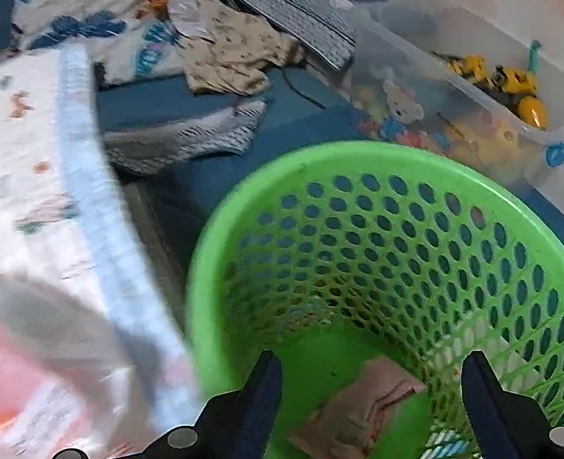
From the viewpoint of this photo, point (26, 357) is 124 mm away.
The pink wrapper near (364, 416) sits 349 mm from the camera.
The segment joining point (207, 412) and the pink wrapper near (364, 416) has a length of 305 mm.
Looking through the camera, point (524, 113) is about 611 mm away.
Comparing how far point (207, 412) and point (79, 52) are from the camera, the nearer is point (207, 412).
